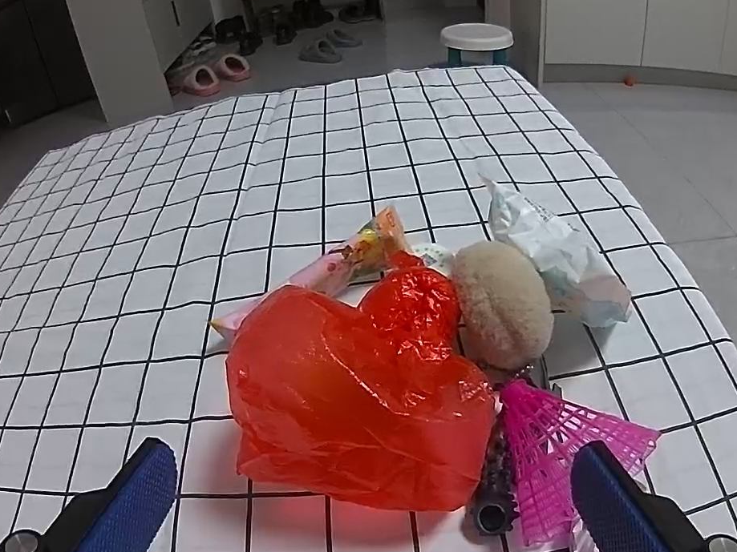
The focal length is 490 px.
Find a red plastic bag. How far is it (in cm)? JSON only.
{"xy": [350, 404], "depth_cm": 14.6}
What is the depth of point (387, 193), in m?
0.391
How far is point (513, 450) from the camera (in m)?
0.200
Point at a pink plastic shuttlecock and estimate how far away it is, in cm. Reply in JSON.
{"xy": [545, 429], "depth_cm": 19.4}
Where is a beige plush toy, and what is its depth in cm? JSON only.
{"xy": [501, 292], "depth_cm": 21.9}
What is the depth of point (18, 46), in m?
1.929
